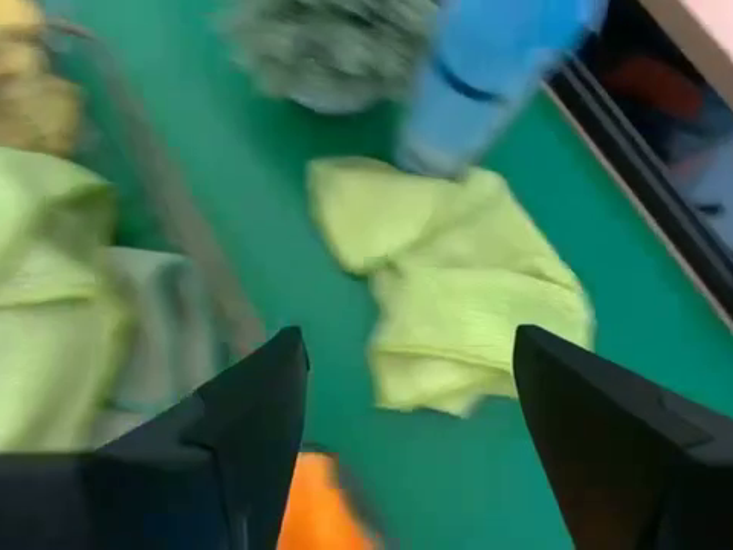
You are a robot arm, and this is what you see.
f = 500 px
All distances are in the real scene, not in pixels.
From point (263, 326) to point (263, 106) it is 16.4 centimetres.
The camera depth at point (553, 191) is 38.0 centimetres.
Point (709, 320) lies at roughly 37.3 centimetres from the camera.
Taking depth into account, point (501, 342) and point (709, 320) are 19.3 centimetres apart.
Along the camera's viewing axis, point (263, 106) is 36.6 centimetres out.
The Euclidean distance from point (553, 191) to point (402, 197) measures 13.0 centimetres.
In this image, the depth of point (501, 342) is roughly 29.9 centimetres.
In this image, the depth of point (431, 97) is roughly 26.7 centimetres.
